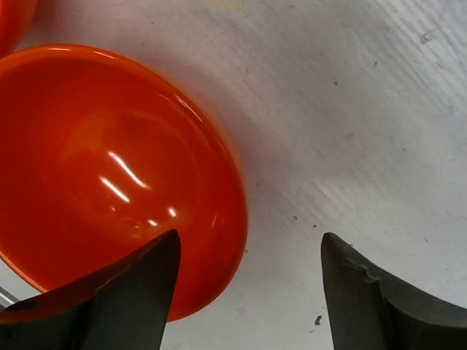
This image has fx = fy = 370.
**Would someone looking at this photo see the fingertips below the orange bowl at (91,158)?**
Yes.

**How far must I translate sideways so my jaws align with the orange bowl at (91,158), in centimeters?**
Left by 7.2 cm.

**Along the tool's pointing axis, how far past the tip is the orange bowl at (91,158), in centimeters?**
3.7 cm.

